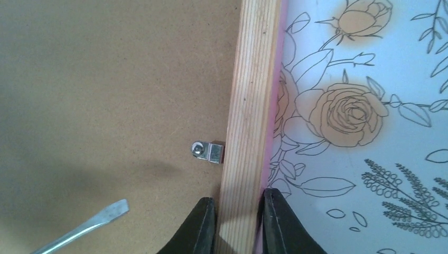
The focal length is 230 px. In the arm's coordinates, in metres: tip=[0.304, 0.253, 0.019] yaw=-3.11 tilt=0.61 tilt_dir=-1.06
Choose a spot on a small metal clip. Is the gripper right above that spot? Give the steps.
Small metal clip: at (208, 150)
Where the gripper would land: (229, 209)
Error right in the picture ≈ -0.008 m
Error up in the picture ≈ 0.025 m
Picture right, in the arm's axes = (cos(yaw), sin(yaw)) = (cos(-3.11), sin(-3.11)) = (-1.000, -0.032)
Picture up, in the arm's axes = (-sin(yaw), cos(yaw)) = (0.032, -1.000)
Move = error right · picture right + error up · picture up = -0.008 · (-1.000, -0.032) + 0.025 · (0.032, -1.000) = (0.009, -0.025) m
Goal = tip + move = (0.304, 0.253) + (0.009, -0.025) = (0.313, 0.228) m
Length of the move = √(0.009² + (-0.025)²) = 0.027 m
Lined up (within 0.02 m)? 0.027 ≥ 0.02, so no
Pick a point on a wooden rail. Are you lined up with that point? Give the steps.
Wooden rail: at (253, 106)
Where the gripper would land: (229, 209)
Error right in the picture ≈ 0.012 m
Error up in the picture ≈ 0.042 m
Picture right, in the arm's axes = (cos(yaw), sin(yaw)) = (cos(-3.11), sin(-3.11)) = (-1.000, -0.032)
Picture up, in the arm's axes = (-sin(yaw), cos(yaw)) = (0.032, -1.000)
Move = error right · picture right + error up · picture up = 0.012 · (-1.000, -0.032) + 0.042 · (0.032, -1.000) = (-0.011, -0.042) m
Goal = tip + move = (0.304, 0.253) + (-0.011, -0.042) = (0.293, 0.211) m
Length of the move = √((-0.011)² + (-0.042)²) = 0.043 m
Lined up (within 0.02 m)? 0.043 ≥ 0.02, so no
